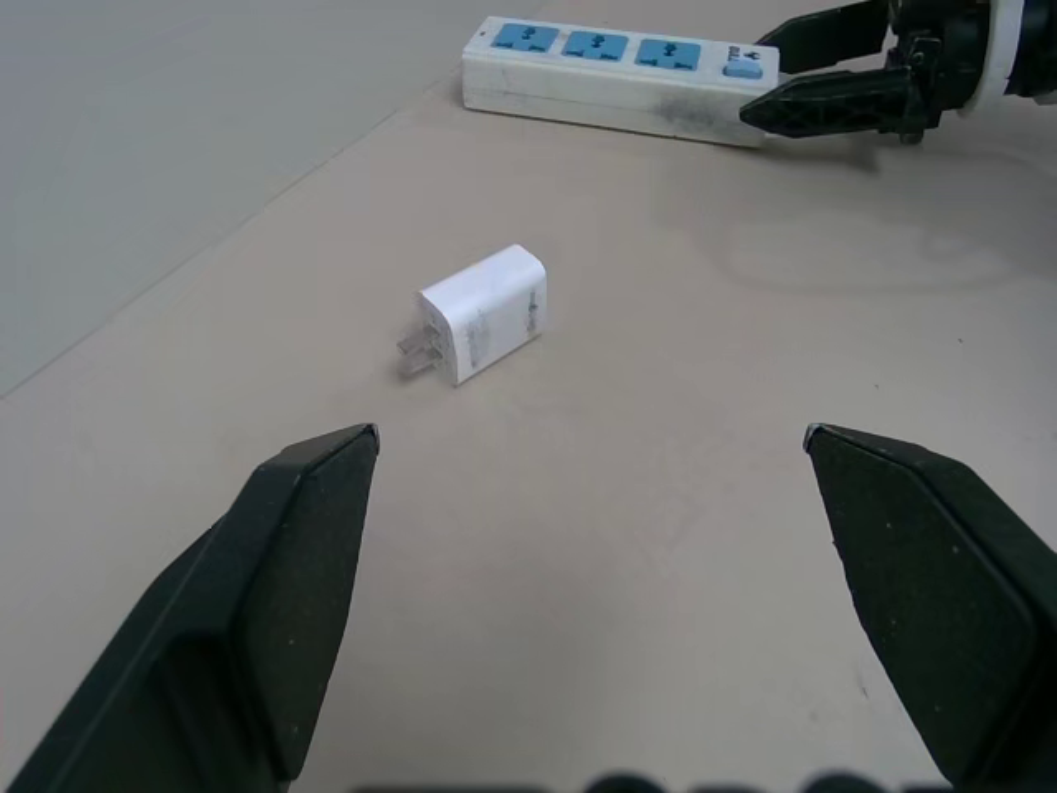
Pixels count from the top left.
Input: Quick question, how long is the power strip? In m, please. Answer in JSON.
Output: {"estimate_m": 0.157}
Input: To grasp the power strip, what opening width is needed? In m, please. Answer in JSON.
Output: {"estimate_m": 0.055}
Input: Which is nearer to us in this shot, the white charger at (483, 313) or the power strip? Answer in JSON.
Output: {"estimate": "white charger"}
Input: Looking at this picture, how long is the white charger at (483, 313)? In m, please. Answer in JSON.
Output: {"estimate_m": 0.063}
